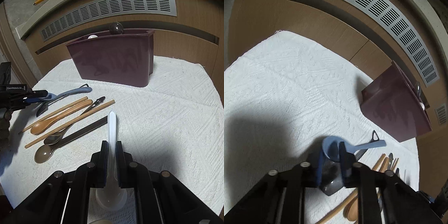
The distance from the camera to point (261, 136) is 3.5 inches.
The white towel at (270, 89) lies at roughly 4.7 inches from the camera.
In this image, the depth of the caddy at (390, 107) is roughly 6.7 inches.
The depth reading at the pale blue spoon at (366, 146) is 6.5 inches.
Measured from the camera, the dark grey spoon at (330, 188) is 4.1 inches away.
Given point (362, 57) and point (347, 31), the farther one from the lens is point (362, 57).
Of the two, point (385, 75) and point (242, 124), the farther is point (385, 75).
